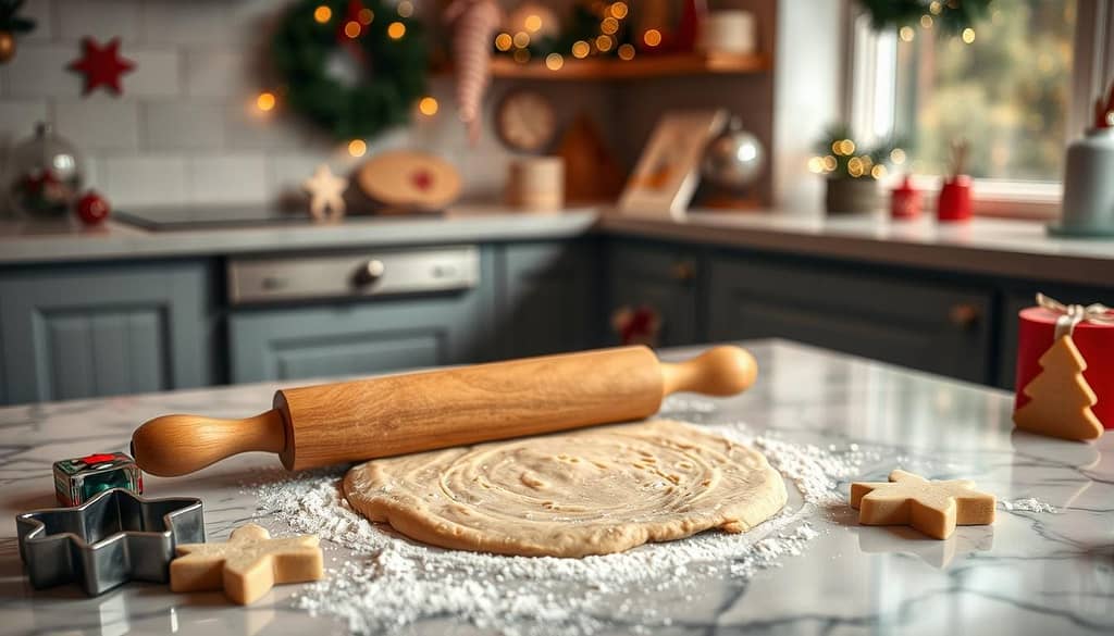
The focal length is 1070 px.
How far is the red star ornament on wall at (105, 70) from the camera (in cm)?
268.8
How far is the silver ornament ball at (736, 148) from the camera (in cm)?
272.9
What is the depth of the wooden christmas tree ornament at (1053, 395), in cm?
100.1
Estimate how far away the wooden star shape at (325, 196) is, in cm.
268.9
